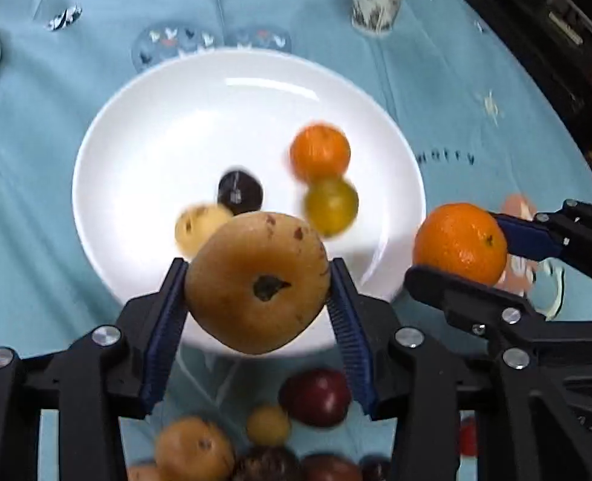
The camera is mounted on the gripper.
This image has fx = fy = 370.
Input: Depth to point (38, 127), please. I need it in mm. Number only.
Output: 250
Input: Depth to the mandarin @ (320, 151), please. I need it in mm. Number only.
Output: 258
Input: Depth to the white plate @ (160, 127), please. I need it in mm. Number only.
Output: 272
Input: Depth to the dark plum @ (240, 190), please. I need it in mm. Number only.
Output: 241
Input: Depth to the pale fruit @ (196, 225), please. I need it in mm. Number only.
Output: 215
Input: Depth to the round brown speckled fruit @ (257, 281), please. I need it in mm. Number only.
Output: 104
